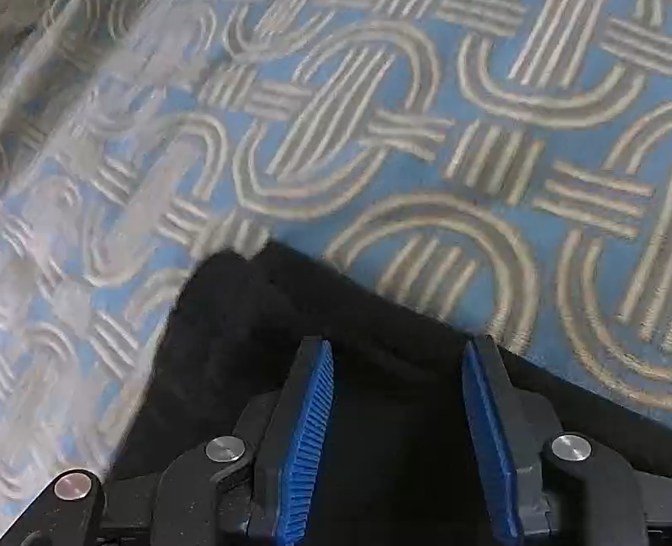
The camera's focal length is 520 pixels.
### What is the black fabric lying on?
A blue patterned cloth.

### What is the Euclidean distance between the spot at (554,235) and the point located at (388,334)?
0.050 m

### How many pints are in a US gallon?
Eight pints.

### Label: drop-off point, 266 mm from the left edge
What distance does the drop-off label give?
The label gives 266 mm from the left edge.

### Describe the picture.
A gripper with two blue-padded fingers is over a piece of black fabric lying on a blue cloth with a beige and grey looping pattern.

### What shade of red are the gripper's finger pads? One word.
Blue.

